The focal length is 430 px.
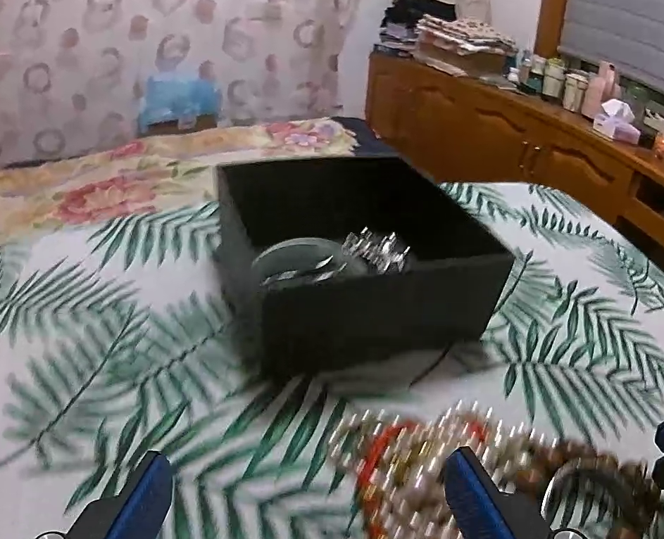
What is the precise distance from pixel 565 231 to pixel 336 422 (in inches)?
12.24

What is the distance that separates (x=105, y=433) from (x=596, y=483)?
22.9 centimetres

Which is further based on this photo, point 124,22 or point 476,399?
point 124,22

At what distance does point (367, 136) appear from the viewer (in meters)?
1.435

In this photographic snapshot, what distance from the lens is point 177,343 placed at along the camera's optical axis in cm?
20.9

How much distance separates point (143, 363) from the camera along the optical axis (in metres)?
0.196

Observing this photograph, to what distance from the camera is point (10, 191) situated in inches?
38.79

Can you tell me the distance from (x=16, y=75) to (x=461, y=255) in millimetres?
2059

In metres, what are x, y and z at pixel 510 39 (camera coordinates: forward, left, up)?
(1.580, -0.770, 1.027)

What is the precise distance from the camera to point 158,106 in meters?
1.779

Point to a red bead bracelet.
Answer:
(406, 497)

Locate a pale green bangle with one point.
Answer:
(293, 260)

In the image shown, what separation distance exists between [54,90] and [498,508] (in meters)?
2.127

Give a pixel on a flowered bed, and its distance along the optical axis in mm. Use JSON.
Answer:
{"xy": [113, 179], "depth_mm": 1064}

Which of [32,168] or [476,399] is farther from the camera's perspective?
[32,168]

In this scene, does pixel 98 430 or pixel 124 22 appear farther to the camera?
pixel 124 22

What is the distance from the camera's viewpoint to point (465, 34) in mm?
1528

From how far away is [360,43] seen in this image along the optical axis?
2.068m

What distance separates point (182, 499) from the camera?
14.2cm

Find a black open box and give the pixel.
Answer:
(366, 264)

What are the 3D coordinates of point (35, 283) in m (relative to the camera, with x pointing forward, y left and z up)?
(0.238, 0.195, -0.002)
